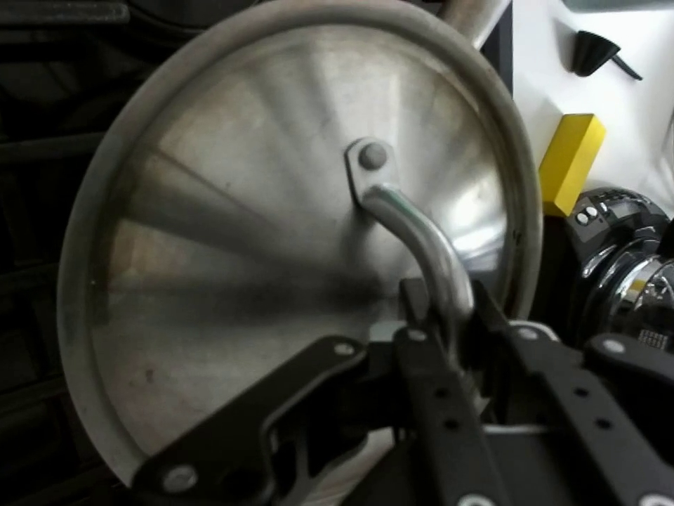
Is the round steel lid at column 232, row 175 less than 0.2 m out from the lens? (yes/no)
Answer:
Yes
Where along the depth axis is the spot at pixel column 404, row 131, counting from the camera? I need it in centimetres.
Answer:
About 18 cm
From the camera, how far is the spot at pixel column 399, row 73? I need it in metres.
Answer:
About 0.17 m
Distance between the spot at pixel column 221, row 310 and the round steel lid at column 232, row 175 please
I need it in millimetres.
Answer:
About 42 mm
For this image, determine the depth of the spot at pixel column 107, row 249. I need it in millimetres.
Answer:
About 153 mm
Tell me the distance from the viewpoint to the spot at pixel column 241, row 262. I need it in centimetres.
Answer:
About 16 cm
